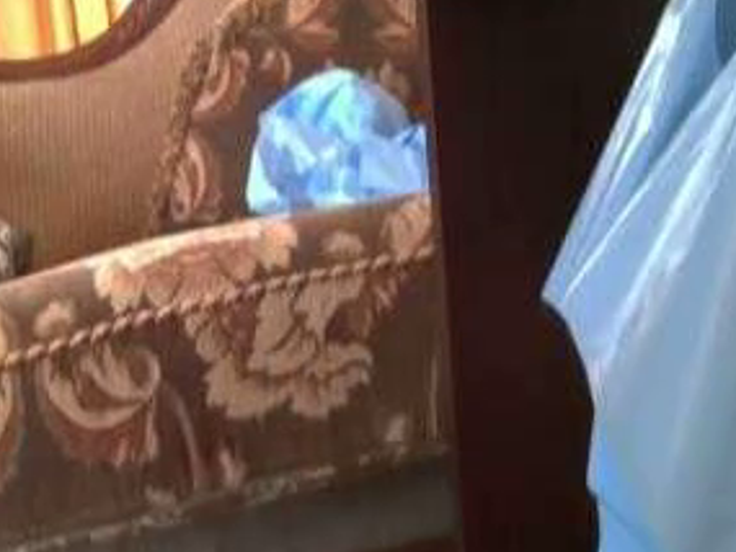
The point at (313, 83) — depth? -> approximately 138.9cm
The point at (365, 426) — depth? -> approximately 92.0cm
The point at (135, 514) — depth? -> approximately 86.9cm
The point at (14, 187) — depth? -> approximately 159.2cm
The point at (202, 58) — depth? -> approximately 149.5cm
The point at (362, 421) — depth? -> approximately 91.9cm
